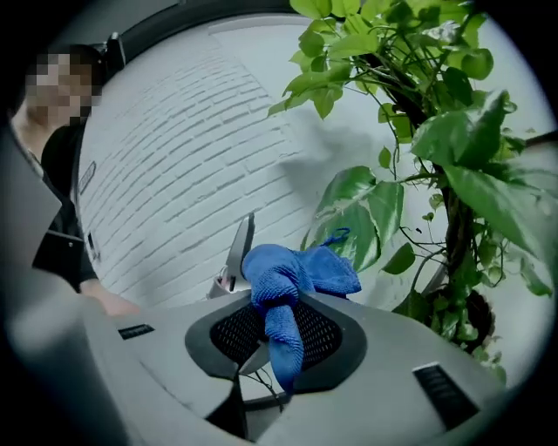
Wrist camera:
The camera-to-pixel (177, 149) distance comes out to 44.1cm.
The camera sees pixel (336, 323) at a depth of 5.5cm.
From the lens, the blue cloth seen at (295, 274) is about 9.5cm away.
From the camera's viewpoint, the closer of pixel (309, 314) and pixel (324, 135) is pixel (309, 314).
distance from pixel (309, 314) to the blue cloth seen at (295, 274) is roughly 3.0cm
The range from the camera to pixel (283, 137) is 48.8cm.
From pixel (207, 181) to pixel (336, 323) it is 55.0cm.
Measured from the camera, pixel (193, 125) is 44.7cm away.
